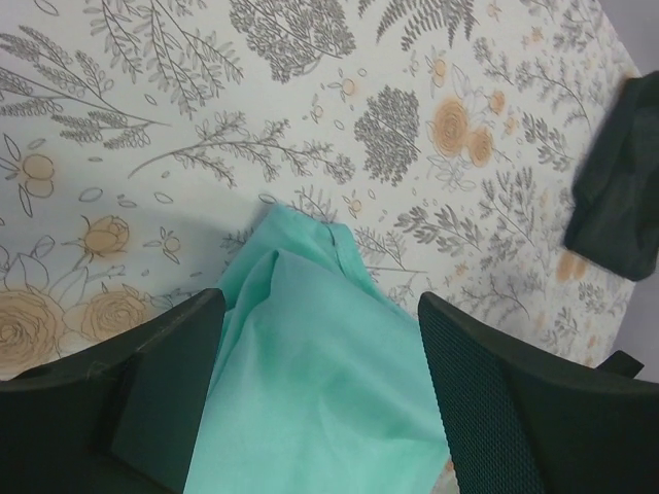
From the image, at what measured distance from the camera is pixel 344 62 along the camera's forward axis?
0.231m

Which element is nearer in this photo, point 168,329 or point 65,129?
point 168,329

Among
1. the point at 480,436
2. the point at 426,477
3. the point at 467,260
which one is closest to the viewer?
the point at 480,436

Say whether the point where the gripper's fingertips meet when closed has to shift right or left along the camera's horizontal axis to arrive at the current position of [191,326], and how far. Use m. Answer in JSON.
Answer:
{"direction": "left", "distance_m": 0.036}

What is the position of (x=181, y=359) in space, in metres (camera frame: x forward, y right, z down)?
(0.108, -0.038, 0.029)

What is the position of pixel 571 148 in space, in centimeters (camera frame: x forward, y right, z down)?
(39.9, 25.0, -10.2)

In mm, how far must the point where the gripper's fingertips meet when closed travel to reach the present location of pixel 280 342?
54

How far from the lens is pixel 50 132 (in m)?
0.163

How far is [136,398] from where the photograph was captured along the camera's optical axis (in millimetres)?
83

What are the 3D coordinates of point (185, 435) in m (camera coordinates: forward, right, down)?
(0.111, -0.038, 0.051)

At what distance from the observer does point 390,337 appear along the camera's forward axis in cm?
23.0

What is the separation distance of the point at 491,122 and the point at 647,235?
12.13 inches

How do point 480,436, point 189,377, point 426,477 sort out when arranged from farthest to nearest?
1. point 426,477
2. point 189,377
3. point 480,436

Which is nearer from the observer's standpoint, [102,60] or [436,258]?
[102,60]

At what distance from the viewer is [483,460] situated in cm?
8.8

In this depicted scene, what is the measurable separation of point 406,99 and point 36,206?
215 millimetres

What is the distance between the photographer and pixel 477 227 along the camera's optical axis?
0.340m

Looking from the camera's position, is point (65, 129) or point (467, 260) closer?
point (65, 129)

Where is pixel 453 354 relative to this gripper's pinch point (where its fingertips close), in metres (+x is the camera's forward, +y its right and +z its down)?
(-0.041, 0.037, 0.010)

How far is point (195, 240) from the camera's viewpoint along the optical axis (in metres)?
0.207

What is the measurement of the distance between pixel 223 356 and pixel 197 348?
0.069 metres

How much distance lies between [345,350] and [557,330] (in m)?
0.382

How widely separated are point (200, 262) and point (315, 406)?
3.98 inches

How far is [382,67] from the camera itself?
0.812 ft

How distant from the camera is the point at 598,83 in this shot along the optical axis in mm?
400

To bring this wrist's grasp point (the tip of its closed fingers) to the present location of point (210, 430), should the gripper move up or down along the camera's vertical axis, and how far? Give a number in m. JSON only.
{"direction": "down", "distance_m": 0.067}

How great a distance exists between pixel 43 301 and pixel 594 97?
0.489 m
